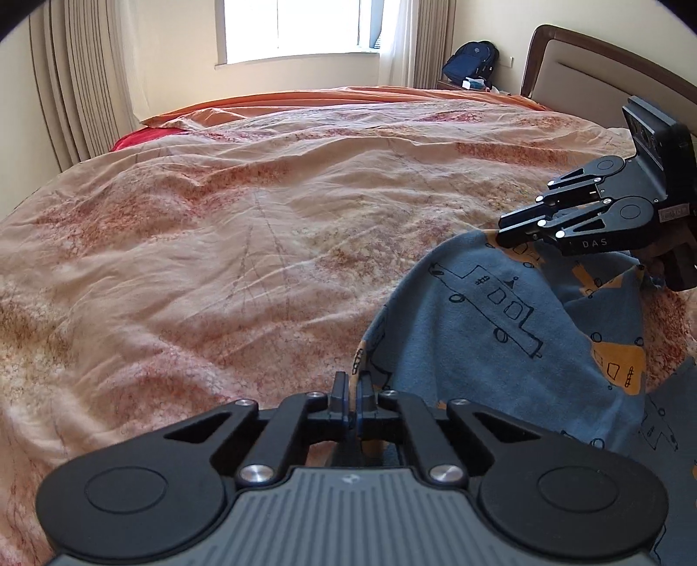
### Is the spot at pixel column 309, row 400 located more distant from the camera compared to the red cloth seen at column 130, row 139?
no

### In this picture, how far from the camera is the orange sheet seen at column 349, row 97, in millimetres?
About 956 mm.

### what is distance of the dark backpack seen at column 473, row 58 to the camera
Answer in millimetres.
Around 1683 mm.

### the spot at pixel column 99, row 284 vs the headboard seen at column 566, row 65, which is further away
My answer is the headboard seen at column 566, row 65.

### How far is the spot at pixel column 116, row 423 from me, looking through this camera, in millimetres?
That's 132 mm.

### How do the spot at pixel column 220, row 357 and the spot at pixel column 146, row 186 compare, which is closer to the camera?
The closer one is the spot at pixel column 220, row 357.

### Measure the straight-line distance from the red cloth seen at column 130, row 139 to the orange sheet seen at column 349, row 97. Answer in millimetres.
The distance is about 803 mm.

